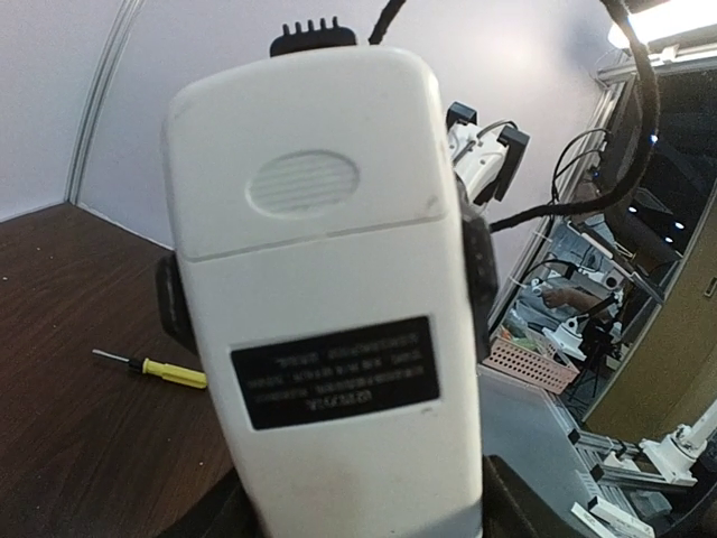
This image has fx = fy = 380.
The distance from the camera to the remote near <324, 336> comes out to 6.5 centimeters.
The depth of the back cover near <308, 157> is 6.2 centimeters.
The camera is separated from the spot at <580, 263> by 75.5 centimeters.
